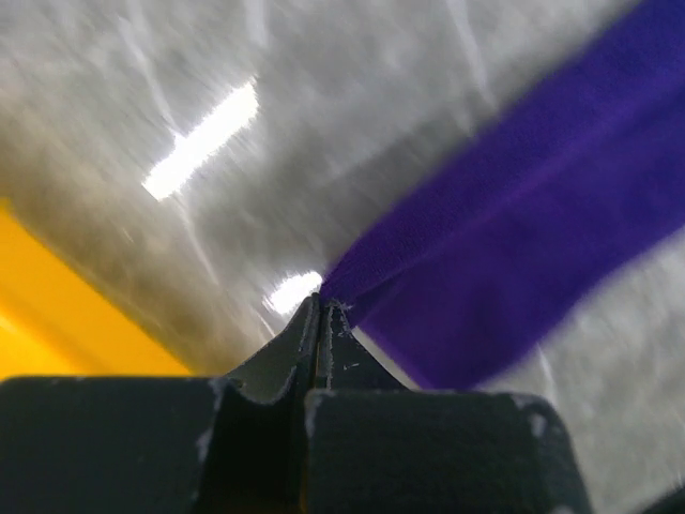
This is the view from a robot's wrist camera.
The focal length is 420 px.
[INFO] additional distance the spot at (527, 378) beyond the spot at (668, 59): 5.7cm.
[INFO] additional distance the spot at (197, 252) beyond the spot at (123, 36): 3.1cm.
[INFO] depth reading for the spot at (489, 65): 17.2cm.
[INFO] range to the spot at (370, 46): 16.5cm.
